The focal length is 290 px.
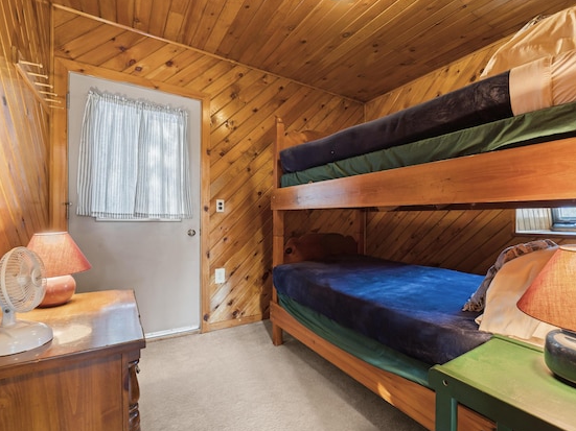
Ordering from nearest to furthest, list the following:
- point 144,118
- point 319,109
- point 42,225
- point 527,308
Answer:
point 527,308, point 42,225, point 144,118, point 319,109

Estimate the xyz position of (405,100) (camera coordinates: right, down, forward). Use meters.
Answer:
(1.31, -1.28, 3.17)

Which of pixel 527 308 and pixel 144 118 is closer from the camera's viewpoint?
pixel 527 308

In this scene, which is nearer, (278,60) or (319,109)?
(278,60)

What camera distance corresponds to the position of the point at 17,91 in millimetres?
1409

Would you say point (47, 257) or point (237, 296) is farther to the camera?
point (237, 296)

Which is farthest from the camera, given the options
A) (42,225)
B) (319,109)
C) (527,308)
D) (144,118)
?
(319,109)

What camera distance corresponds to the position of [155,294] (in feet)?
8.21

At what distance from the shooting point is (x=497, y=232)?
2.33 meters

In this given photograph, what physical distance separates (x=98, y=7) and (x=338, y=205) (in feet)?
7.21

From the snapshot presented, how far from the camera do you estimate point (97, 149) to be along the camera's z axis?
7.52ft

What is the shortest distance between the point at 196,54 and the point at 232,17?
0.61 meters

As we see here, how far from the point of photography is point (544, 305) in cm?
70

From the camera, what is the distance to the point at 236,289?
9.36 feet

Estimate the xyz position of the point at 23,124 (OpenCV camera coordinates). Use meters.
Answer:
(-1.28, -0.44, 1.51)

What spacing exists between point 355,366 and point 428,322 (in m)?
0.58

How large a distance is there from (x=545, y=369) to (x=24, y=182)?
7.33 ft

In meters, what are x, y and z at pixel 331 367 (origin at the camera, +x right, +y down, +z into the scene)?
(0.31, 1.05, 1.99)

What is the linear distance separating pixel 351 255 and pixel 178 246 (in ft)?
5.15

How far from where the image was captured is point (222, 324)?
9.08ft

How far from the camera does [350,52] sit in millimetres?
2606

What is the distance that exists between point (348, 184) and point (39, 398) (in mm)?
1485

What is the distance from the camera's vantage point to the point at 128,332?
3.48 feet
